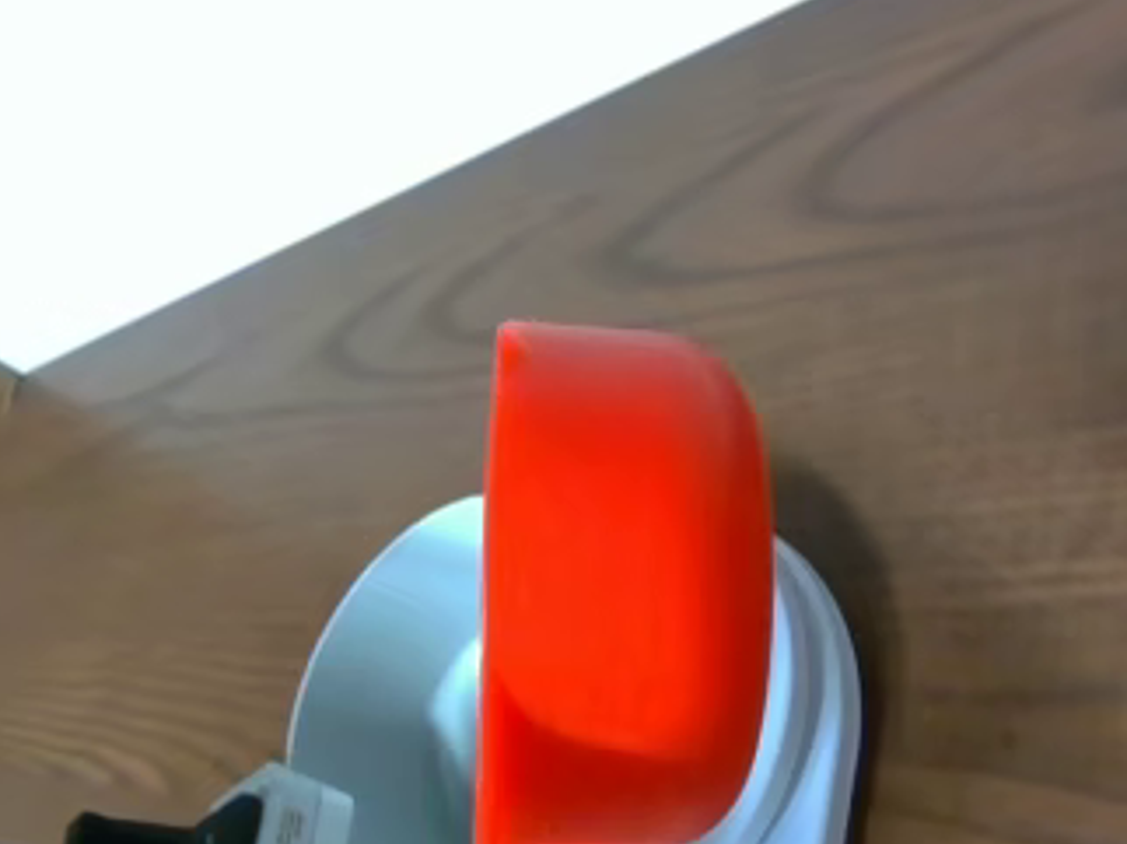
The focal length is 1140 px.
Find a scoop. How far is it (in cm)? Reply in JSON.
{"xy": [624, 597], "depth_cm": 9.1}
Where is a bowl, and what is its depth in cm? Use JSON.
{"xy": [376, 681], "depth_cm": 35.3}
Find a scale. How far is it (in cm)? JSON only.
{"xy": [817, 807], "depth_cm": 28.2}
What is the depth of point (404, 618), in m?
0.352
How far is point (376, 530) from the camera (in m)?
0.512
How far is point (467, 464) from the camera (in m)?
0.484
